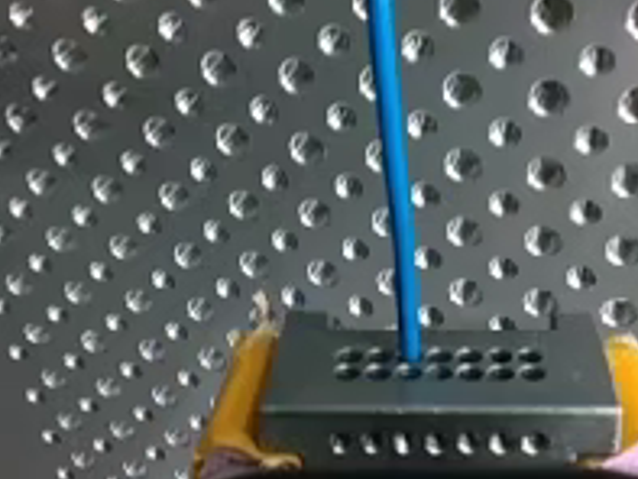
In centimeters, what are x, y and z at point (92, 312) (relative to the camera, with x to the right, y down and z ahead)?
(-6.9, 2.2, 31.1)

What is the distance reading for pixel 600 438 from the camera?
0.102m

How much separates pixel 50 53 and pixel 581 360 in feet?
0.610

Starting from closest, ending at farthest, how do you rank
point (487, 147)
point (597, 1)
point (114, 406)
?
point (597, 1), point (487, 147), point (114, 406)

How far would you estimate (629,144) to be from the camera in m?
0.215

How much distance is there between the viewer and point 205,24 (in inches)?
9.22

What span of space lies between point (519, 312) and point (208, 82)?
10.0 centimetres

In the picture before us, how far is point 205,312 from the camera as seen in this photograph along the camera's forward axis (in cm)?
29.7

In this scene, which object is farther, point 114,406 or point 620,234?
point 114,406

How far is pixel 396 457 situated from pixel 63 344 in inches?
9.36

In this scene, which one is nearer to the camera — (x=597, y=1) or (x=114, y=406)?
(x=597, y=1)

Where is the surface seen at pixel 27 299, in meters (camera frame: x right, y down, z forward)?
(-0.090, 0.019, 0.316)

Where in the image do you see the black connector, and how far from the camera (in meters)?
[438,386], 0.105 meters

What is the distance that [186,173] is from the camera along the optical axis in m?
0.264

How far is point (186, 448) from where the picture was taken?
33.8 cm

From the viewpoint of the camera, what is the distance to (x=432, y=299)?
26.3cm

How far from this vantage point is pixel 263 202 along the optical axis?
0.261 meters

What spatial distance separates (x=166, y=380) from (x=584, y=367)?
228 mm
